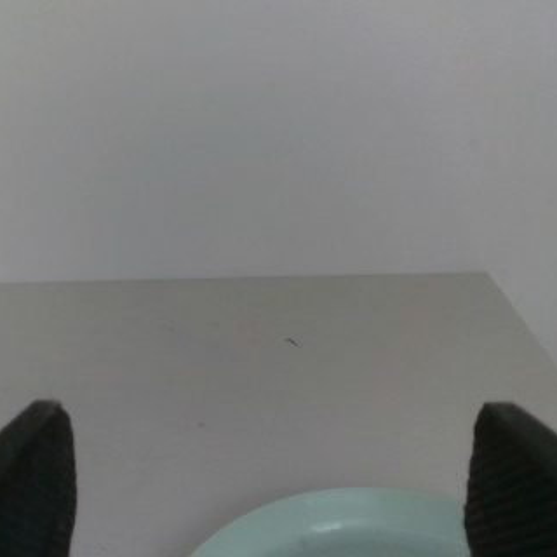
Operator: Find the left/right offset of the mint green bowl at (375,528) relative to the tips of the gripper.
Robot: 5.8 cm to the right
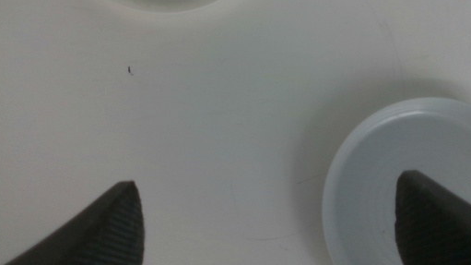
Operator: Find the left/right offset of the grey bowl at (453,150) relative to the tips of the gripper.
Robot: 15.7 cm to the right
